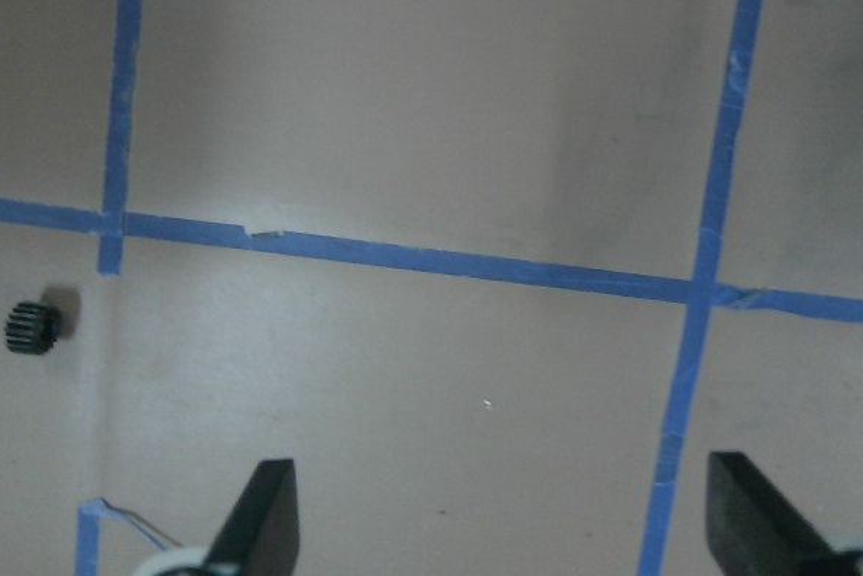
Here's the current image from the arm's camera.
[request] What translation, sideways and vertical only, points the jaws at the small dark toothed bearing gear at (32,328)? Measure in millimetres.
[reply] Left 181 millimetres, then up 4 millimetres.
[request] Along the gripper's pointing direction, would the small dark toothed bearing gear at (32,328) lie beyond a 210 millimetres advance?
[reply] No.
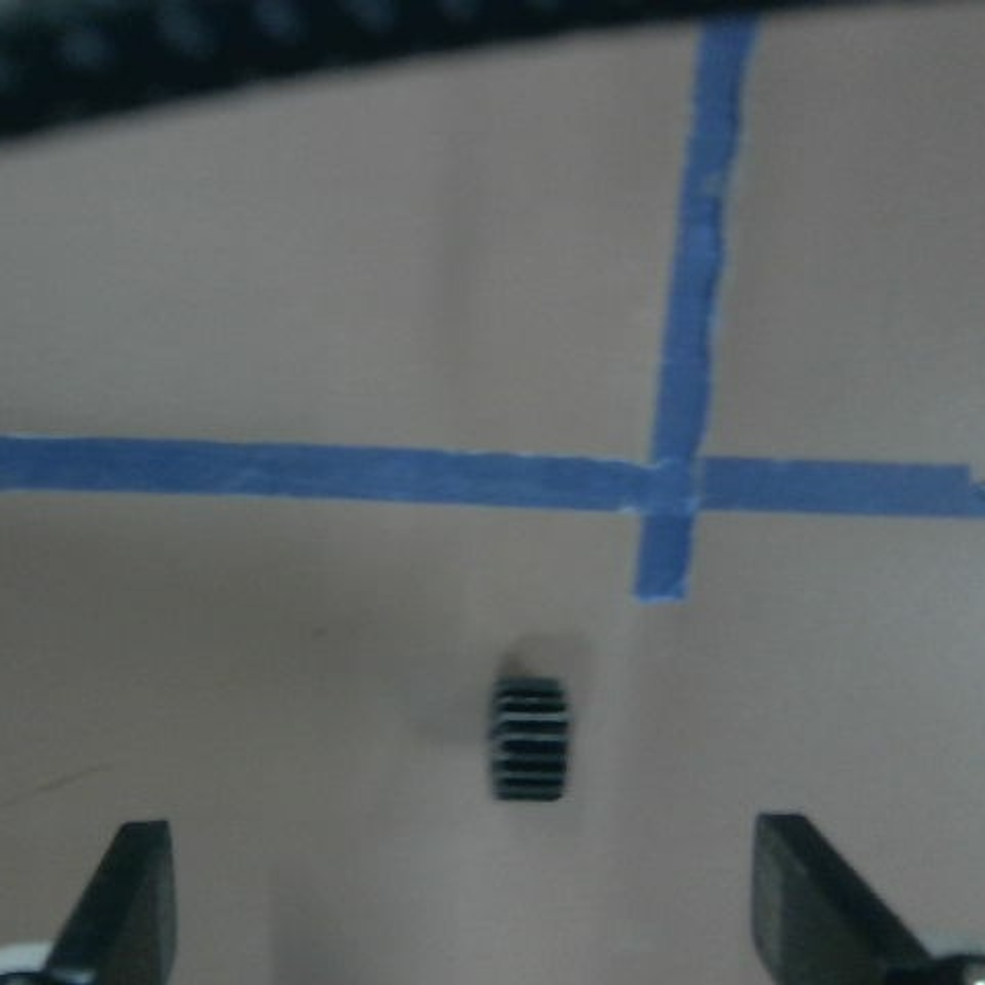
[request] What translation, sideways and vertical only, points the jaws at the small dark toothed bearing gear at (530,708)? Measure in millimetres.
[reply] Right 14 millimetres, then up 17 millimetres.
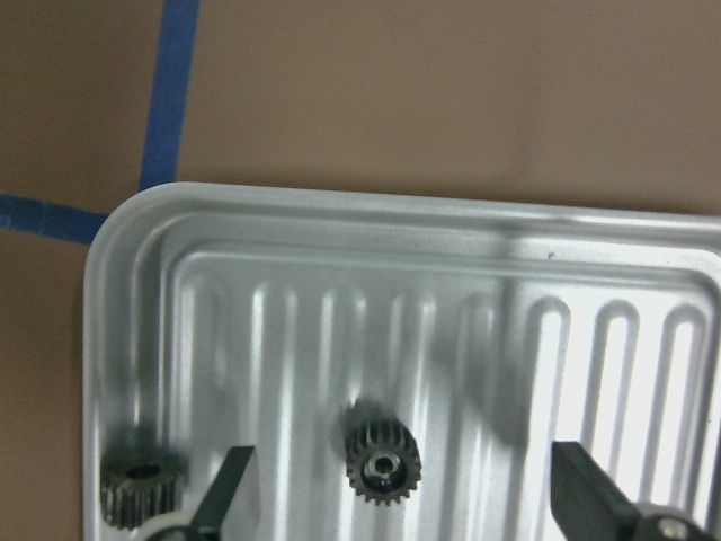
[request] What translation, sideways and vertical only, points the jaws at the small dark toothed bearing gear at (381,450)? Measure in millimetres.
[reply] Left 6 millimetres, then up 8 millimetres.
